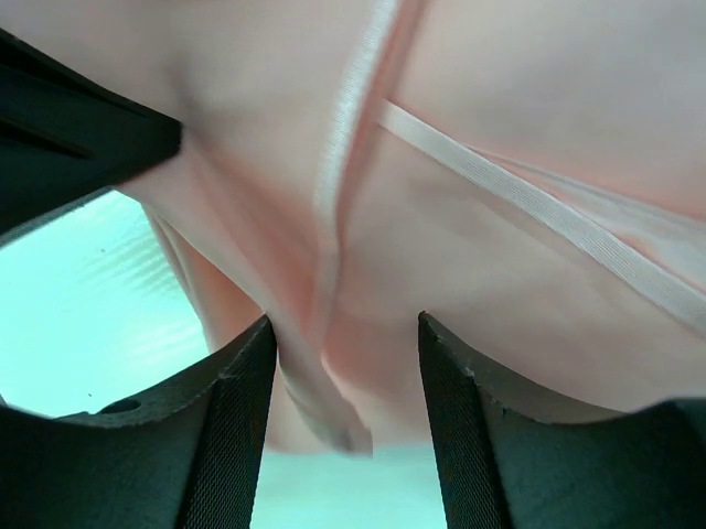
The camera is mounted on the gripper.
Could you work out how far sideways the hand must move to line up with the napkin seen at 496,265?
[A] left 4.8 cm
[B] right 4.8 cm
Answer:
[B]
fingertips to the napkin seen at 496,265, forward component along the approach axis only?
Answer:
0.7 cm
